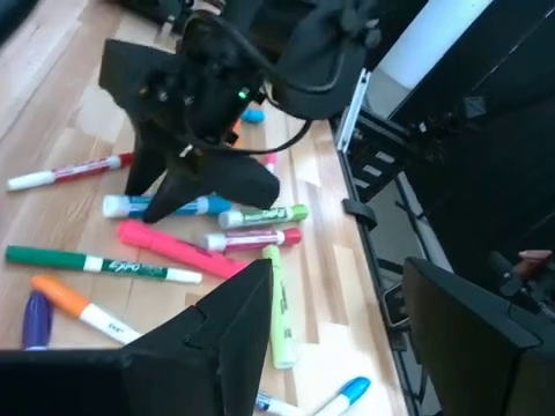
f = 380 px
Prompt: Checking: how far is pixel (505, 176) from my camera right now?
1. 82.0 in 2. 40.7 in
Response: 1

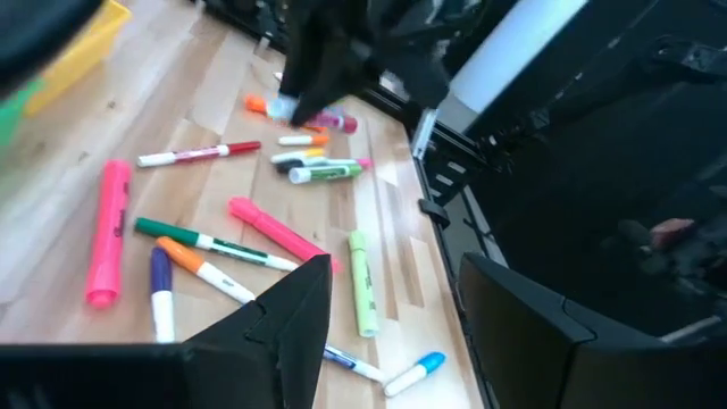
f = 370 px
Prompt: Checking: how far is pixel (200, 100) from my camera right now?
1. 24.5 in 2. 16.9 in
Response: 2

